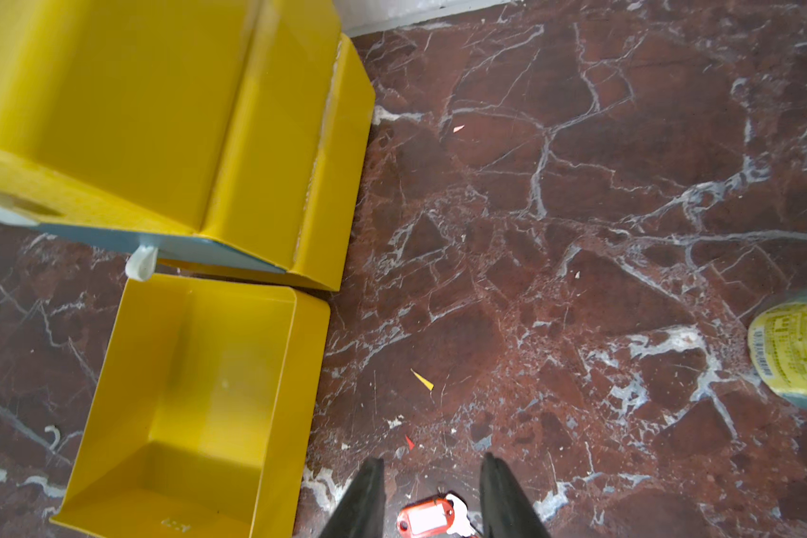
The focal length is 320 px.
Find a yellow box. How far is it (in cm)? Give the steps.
Location: (186, 481)
Endpoints: (98, 385), (305, 451)
Size in the image = sqrt((305 - 98)^2 + (451 - 385)^2) = 217 px
Actual size ≈ 19.9 cm
Distance = focal length * actual size / size in the image = 320 * 19.9 / 217 = 29.3 cm
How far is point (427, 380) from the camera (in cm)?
28.2
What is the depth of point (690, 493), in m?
0.226
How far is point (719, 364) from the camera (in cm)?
23.7
